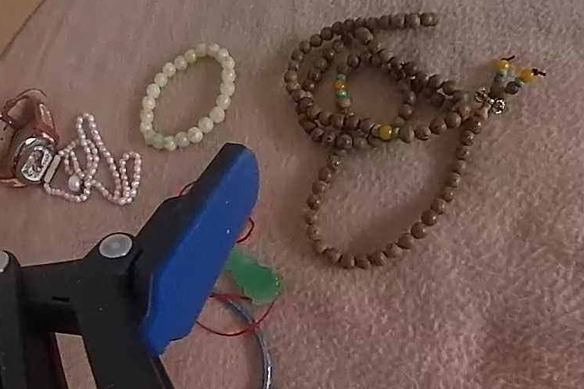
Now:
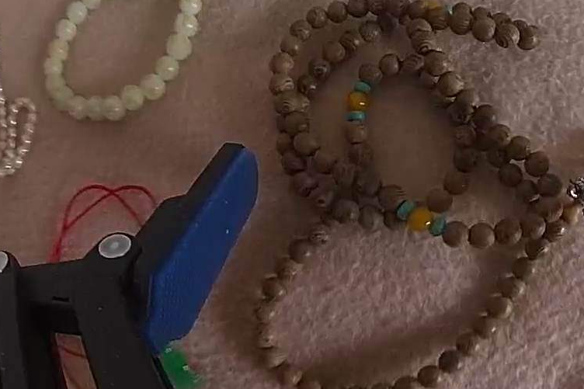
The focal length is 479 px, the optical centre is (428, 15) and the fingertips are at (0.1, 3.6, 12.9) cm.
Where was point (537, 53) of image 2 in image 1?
[442, 29]
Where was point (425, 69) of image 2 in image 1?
[374, 56]
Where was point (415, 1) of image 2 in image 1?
[357, 19]
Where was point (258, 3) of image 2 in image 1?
[268, 51]
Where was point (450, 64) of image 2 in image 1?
[391, 52]
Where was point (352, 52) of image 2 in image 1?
[330, 60]
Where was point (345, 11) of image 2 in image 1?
[320, 38]
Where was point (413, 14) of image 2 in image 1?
[357, 26]
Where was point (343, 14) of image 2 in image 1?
[319, 40]
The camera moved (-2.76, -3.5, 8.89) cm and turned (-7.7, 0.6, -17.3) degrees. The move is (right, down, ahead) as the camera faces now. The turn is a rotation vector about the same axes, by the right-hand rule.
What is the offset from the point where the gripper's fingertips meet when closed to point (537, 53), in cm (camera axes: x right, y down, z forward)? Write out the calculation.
Same point in image 1: (442, 29)
Lens distortion: small
Without the rotation = (442, 29) rotated by (7.7, -0.6, 17.3) degrees = (442, -32)
Parallax in x = 442 - 537 = -95 px
Pixels from centre = 442 - 428 = 14 px
Depth = (focal length · move right - pixels from centre · move ahead) / parallax = (479 · (-2.76) - 14 · 8.89) / (-95) = (-1322.04 - 124.46) / (-95) = -1446.5 / (-95) = 15.2 cm
Right of the camera = (x - centre x) · depth / focal length = (537 - 428) · 15.2 / 479 = 3.5 cm
Down from the camera = (y - centre y) · depth / focal length = (53 - 15) · 15.2 / 479 = 1.2 cm
From the fingertips = (right, down, depth) - fingertips = (3.5, 1.2, 15.2) - (0.1, 3.6, 12.9) = (3.4, -2.4, 2.3) cm
Would closing now pinch that exact spot? no
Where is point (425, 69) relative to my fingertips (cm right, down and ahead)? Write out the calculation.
Same point in image 1: (374, 56)
Lens distortion: small
Without the rotation = (374, 56) rotated by (7.7, -0.6, 17.3) degrees = (369, -26)
Parallax in y = -26 - 69 = -95 px
Pixels from centre = -26 - 15 = -41 px
Depth = (focal length · move down - pixels from centre · move ahead) / parallax = (479 · (-3.5) - (-41) · 8.89) / (-95) = (-1676.5 - (-364.49)) / (-95) = -1312.01 / (-95) = 13.8 cm
Right of the camera = (x - centre x) · depth / focal length = (425 - 428) · 13.8 / 479 = -0.1 cm
Down from the camera = (y - centre y) · depth / focal length = (69 - 15) · 13.8 / 479 = 1.6 cm
From the fingertips = (right, down, depth) - fingertips = (-0.1, 1.6, 13.8) - (0.1, 3.6, 12.9) = (-0.2, -2.0, 0.9) cm
Would closing now pinch that exact spot? maybe
